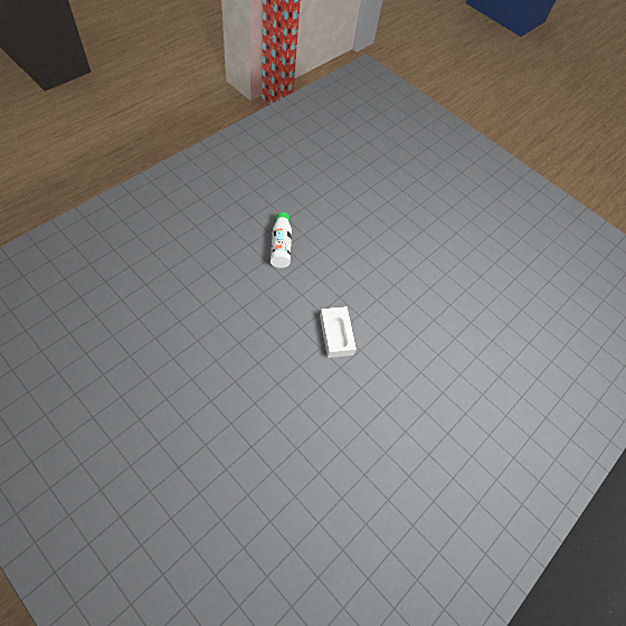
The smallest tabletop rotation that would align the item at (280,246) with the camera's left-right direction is 89°.
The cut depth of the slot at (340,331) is 1.7cm.
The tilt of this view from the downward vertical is 30°.
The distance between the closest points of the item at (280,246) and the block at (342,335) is 13.3cm.
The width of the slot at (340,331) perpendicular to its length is 2.3cm.
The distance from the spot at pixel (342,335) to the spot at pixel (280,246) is 23.8cm.
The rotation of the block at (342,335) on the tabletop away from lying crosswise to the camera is 81°.
